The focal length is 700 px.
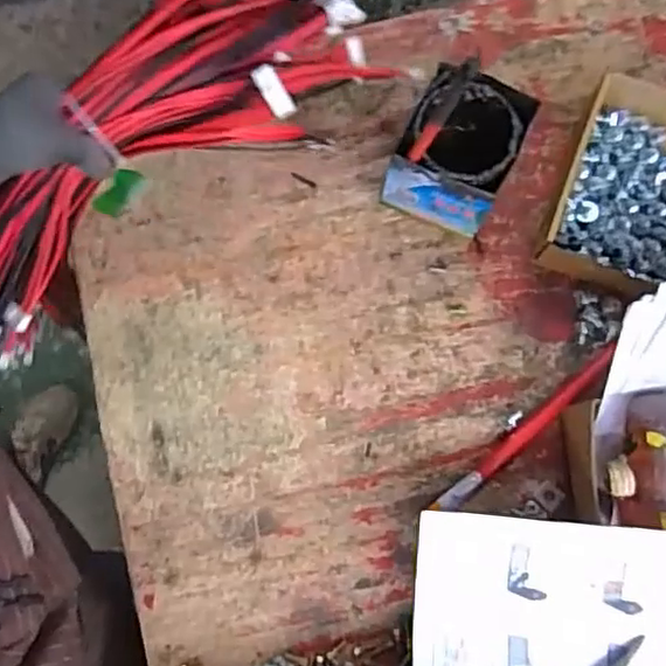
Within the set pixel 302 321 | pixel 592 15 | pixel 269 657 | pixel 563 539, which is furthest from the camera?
pixel 592 15

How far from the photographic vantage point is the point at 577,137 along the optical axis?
27.04 inches

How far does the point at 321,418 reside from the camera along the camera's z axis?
2.051 ft

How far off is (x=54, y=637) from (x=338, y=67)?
49.8cm

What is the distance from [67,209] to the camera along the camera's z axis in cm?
58.4

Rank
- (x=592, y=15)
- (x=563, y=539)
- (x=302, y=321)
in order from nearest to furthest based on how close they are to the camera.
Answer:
1. (x=563, y=539)
2. (x=302, y=321)
3. (x=592, y=15)

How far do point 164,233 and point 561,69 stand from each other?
412mm

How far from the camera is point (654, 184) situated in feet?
2.17

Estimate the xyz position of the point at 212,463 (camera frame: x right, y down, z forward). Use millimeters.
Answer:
(-108, 116, 610)

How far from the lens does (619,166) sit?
66.7 centimetres

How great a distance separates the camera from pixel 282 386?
0.63m

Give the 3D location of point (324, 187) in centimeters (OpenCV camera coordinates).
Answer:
(-1.0, -13.5, 67.3)

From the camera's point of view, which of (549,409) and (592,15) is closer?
(549,409)

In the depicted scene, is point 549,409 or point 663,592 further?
point 549,409

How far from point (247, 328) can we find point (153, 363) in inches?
3.57

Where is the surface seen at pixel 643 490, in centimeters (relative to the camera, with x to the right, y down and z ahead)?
(22.9, 11.9, 53.6)

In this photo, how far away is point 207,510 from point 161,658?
5.00 inches

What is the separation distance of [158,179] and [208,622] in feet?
1.33

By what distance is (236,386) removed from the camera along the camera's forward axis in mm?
629

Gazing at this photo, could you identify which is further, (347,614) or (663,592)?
(347,614)

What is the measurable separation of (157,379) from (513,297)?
1.091 feet

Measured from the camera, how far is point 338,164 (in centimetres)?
68.2

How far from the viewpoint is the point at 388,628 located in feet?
1.90
